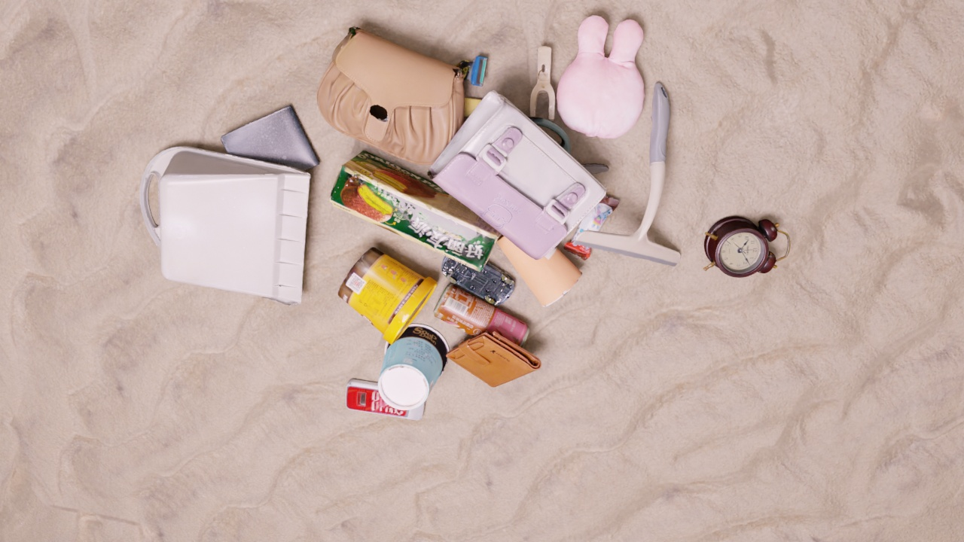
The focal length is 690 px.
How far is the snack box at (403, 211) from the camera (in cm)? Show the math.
Edges: (339, 171), (494, 243)
Actual size ≈ 24.8 cm
Apparent size = √((494 - 339)² + (243 - 171)²) = 171 px
Depth = focal length · actual size / apparent size = 690 · 24.8 / 171 = 100.1 cm
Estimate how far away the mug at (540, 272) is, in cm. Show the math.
Edges: (502, 236), (553, 303)
Actual size ≈ 12.5 cm
Apparent size = √((553 - 502)² + (303 - 236)²) = 84 px
Depth = focal length · actual size / apparent size = 690 · 12.5 / 84 = 102.7 cm
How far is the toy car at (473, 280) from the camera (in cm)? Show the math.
Edges: (444, 258), (511, 295)
Actual size ≈ 11.9 cm
Apparent size = √((511 - 444)² + (295 - 258)²) = 77 px
Depth = focal length · actual size / apparent size = 690 · 11.9 / 77 = 106.6 cm
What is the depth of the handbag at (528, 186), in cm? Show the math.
Edges: (458, 129), (577, 225)
Actual size ≈ 20.5 cm
Apparent size = √((577 - 458)² + (225 - 129)²) = 153 px
Depth = focal length · actual size / apparent size = 690 · 20.5 / 153 = 92.5 cm
